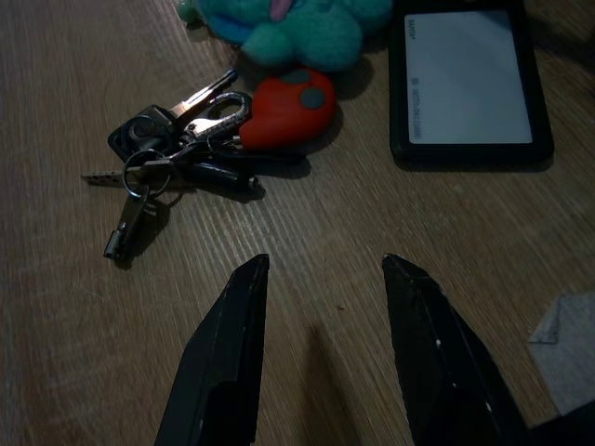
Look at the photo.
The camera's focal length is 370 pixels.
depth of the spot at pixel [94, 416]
I'd estimate 0.155 m.

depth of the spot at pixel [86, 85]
I'd estimate 0.224 m.

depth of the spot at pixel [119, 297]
I'd estimate 0.172 m.

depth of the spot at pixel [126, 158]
I'd estimate 0.190 m.

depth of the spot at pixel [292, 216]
I'd estimate 0.172 m.

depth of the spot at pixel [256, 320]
I'd estimate 0.084 m.

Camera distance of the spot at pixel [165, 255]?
0.175 m, roughly.

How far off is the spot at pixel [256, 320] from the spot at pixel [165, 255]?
Approximately 0.106 m.

